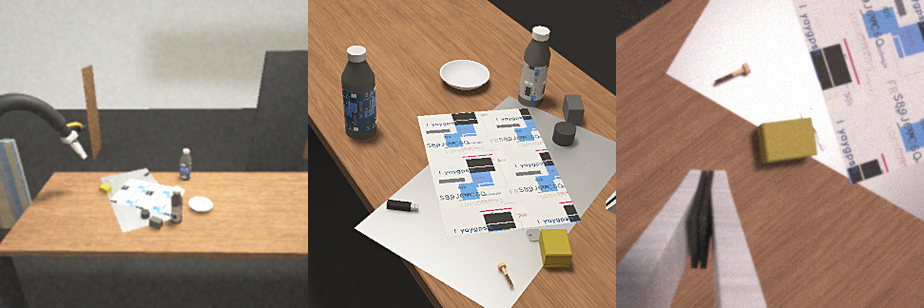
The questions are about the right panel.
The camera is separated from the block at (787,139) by 282mm.
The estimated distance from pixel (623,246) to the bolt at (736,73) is 200mm.
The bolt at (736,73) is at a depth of 297mm.
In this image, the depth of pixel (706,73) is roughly 299mm.
